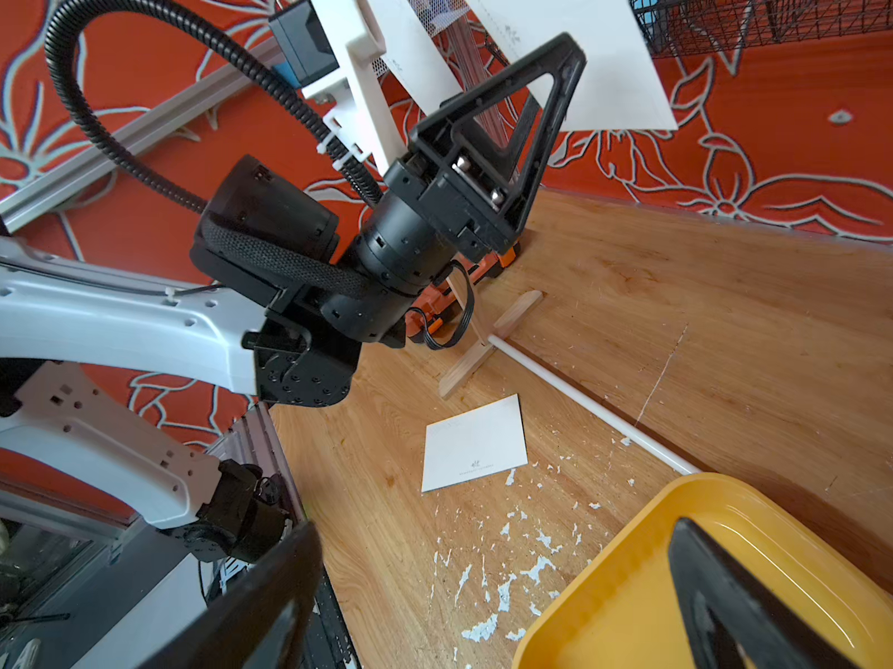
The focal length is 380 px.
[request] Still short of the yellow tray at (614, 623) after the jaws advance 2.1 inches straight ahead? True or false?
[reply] true
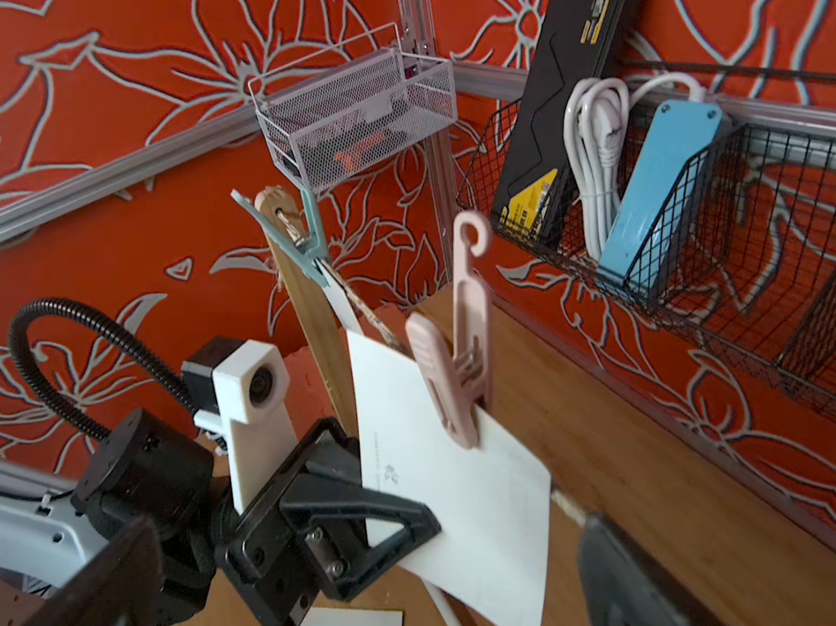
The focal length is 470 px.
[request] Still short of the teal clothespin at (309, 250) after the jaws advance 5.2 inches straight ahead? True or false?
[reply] true
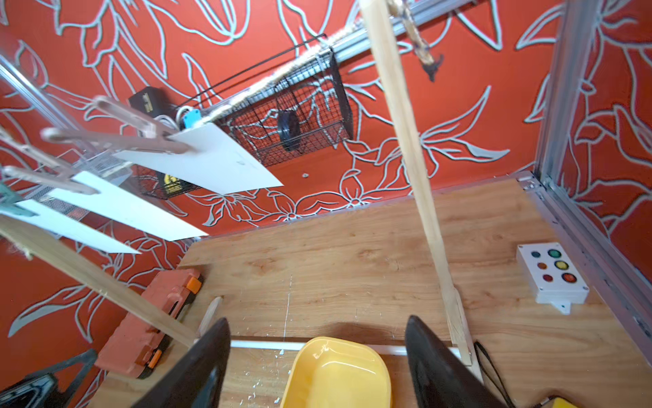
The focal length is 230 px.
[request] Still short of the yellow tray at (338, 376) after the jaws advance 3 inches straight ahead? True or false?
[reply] true
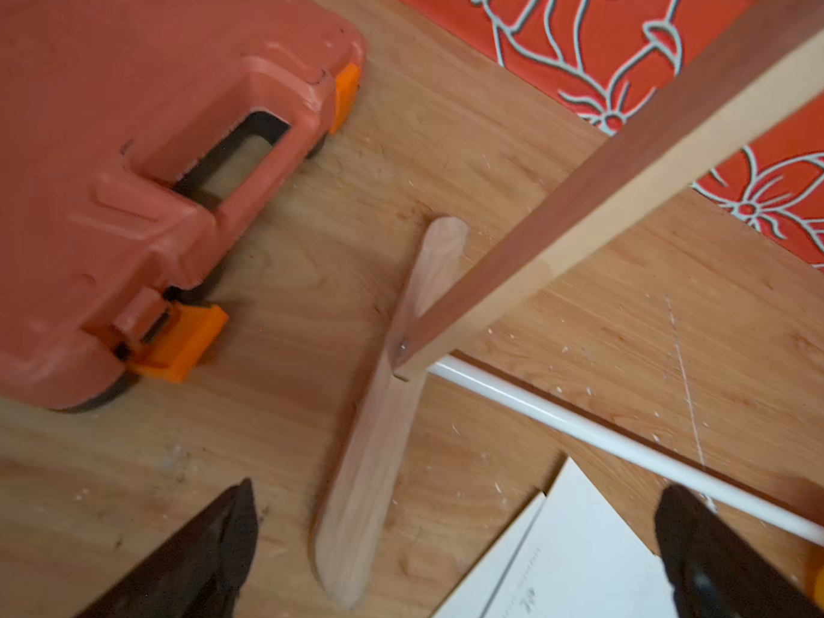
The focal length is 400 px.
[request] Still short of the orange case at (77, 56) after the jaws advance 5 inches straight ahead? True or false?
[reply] true
